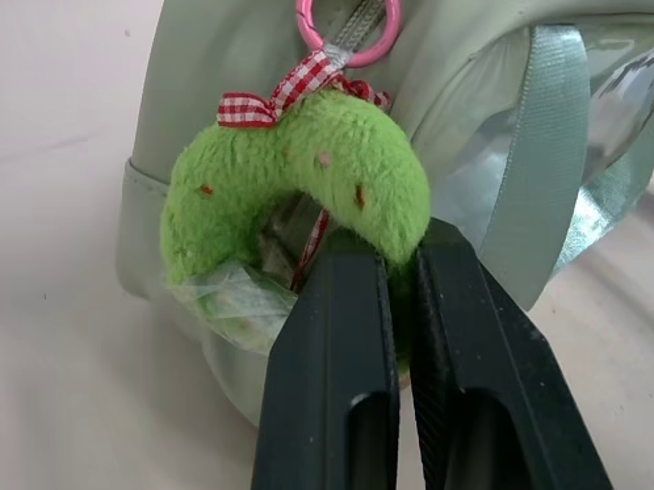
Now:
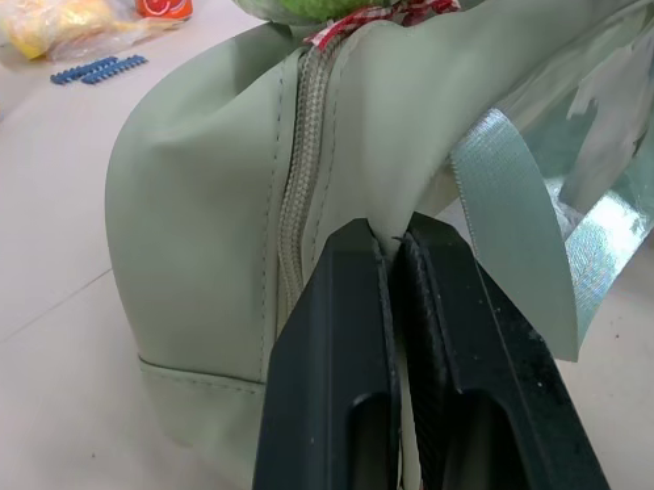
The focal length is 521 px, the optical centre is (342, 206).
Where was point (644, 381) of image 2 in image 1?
[570, 352]
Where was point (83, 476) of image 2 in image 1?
[33, 314]
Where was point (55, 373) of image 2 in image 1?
[13, 217]
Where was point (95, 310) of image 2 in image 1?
[62, 171]
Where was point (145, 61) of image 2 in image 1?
out of view
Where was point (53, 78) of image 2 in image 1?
out of view
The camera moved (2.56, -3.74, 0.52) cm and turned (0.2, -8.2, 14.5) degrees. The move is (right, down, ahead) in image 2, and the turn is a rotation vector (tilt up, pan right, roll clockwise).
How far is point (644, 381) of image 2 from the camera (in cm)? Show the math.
In image 1: (570, 352)
Lens distortion: small
Without the rotation = (570, 352) rotated by (-0.2, 8.2, -14.5) degrees = (698, 289)
Disparity in y = 289 - 381 = -92 px
Pixels from centre = 289 - 206 = 83 px
Depth = (focal length * move down - pixels from centre * move ahead) / disparity = (521 * (-3.74) - 83 * 0.52) / (-92) = (-1948.54 - 43.16) / (-92) = -1991.7 / (-92) = 21.6 cm
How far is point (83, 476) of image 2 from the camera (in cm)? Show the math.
In image 1: (33, 314)
Lens distortion: small
Without the rotation = (33, 314) rotated by (-0.2, 8.2, -14.5) degrees = (159, 369)
Disparity in y = 369 - 476 = -107 px
Pixels from centre = 369 - 206 = 163 px
Depth = (focal length * move down - pixels from centre * move ahead) / disparity = (521 * (-3.74) - 163 * 0.52) / (-107) = (-1948.54 - 84.76) / (-107) = -2033.3 / (-107) = 19.0 cm
